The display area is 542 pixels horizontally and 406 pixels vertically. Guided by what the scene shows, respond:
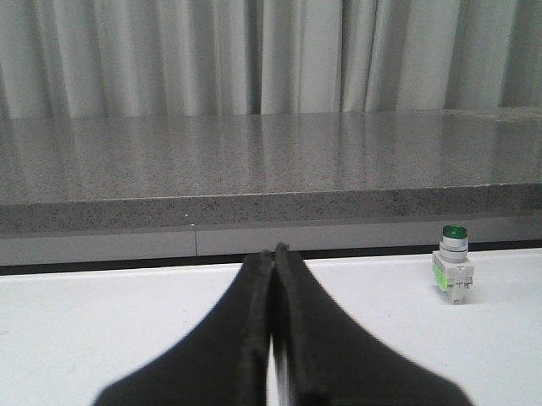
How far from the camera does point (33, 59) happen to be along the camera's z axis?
1.061m

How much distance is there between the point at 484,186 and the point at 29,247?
0.575 metres

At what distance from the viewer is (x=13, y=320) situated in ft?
1.444

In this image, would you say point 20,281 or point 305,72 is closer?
point 20,281

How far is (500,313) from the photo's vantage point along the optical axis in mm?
431

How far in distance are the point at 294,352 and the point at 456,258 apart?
411 mm

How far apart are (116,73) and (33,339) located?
83.4cm

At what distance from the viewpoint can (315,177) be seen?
57.7 centimetres

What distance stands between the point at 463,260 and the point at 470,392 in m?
0.138

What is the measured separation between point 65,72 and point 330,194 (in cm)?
85.3

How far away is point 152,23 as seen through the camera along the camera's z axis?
3.518ft

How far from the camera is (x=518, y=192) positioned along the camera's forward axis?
1.738 ft

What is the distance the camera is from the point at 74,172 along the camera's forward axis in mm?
616

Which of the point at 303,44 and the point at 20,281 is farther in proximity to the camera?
the point at 303,44

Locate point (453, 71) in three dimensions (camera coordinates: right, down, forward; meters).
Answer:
(0.509, -0.316, 1.171)

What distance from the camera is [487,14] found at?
1.132 m

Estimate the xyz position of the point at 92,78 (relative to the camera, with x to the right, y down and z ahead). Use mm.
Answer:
(-468, -278, 1095)

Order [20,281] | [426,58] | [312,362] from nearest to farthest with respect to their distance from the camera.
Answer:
[312,362]
[20,281]
[426,58]

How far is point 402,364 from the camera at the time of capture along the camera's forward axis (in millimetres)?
65

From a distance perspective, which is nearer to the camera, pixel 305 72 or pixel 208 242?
pixel 208 242

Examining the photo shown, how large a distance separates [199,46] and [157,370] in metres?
1.094

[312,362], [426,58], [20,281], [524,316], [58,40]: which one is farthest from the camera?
[426,58]

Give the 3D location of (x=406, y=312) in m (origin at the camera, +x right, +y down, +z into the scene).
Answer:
(0.141, 0.135, 0.438)
